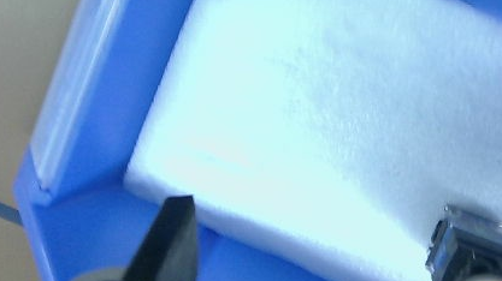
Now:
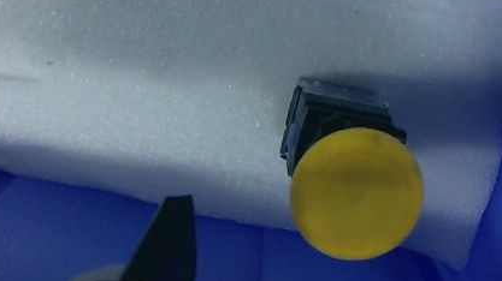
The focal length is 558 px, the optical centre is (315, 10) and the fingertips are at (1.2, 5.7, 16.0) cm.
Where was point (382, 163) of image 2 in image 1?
out of view
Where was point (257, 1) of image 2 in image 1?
[419, 141]
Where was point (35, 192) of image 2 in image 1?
[234, 250]
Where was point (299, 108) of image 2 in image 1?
[447, 235]
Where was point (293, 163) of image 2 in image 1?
out of view
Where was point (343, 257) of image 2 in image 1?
out of view
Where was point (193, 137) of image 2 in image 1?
[357, 233]
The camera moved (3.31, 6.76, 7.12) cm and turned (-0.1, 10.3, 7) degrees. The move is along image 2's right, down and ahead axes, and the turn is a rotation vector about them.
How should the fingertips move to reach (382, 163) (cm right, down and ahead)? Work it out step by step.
Match in image 1: out of view, so can't triangulate
Depth ≈ 15.6 cm
Right of the camera = (x - centre x) · depth / focal length = (382 - 315) · 15.6 / 558 = 1.9 cm
Down from the camera = (y - centre y) · depth / focal length = (163 - 10) · 15.6 / 558 = 4.3 cm
From the fingertips = (right, down, depth) - fingertips = (1.9, 4.3, 15.6) - (1.2, 5.7, 16.0) = (0.7, -1.4, -0.4) cm
If I closed now, would that point be between the fingertips? maybe
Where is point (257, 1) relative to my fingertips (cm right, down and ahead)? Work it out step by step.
Match in image 1: (419, 141)
Lens distortion: small
Without the rotation = (419, 141) rotated by (0.1, -10.3, -7) degrees = (332, 130)
Disparity in y = 130 - 1 = 129 px
Pixels from centre = 130 - 10 = 120 px
Depth = (focal length · move down - pixels from centre · move ahead) / disparity = (558 · 6.76 - 120 · 7.12) / 129 = (3772.08 - 854.4) / 129 = 2917.68 / 129 = 22.6 cm
Right of the camera = (x - centre x) · depth / focal length = (257 - 315) · 22.6 / 558 = -2.3 cm
Down from the camera = (y - centre y) · depth / focal length = (1 - 10) · 22.6 / 558 = -0.4 cm
From the fingertips = (right, down, depth) - fingertips = (-2.3, -0.4, 22.6) - (1.2, 5.7, 16.0) = (-3.5, -6.1, 6.6) cm
If I closed now, would that point be between the fingertips? no
